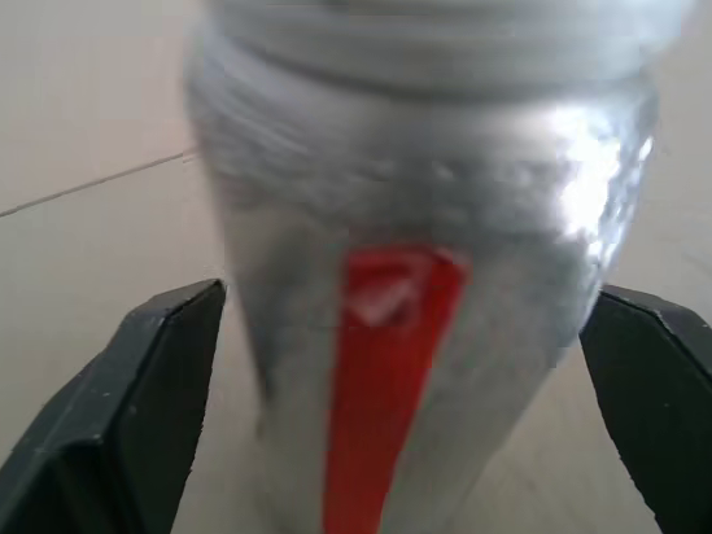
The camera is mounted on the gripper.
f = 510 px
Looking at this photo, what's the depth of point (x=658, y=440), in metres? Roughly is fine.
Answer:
The depth is 0.07 metres.
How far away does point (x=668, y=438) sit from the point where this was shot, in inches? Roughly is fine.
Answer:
Point (x=668, y=438) sits about 3 inches away.
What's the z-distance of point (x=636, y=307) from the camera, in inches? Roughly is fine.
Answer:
About 3 inches from the camera.
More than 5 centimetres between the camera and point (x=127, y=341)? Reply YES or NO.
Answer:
YES
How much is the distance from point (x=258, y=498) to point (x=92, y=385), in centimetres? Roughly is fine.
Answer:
Roughly 5 centimetres in a straight line.
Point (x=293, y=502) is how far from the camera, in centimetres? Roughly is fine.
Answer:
Depth: 9 centimetres.
